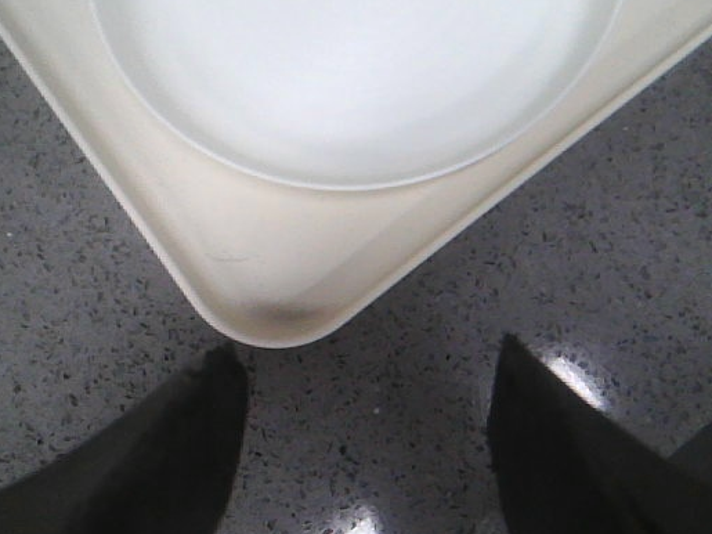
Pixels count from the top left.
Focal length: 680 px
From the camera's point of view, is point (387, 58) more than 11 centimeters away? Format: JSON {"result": true}
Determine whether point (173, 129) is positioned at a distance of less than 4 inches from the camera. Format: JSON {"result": false}
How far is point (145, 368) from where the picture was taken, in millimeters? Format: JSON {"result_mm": 231}
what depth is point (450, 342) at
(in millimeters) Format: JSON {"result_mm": 221}
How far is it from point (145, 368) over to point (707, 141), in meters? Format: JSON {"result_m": 0.202}
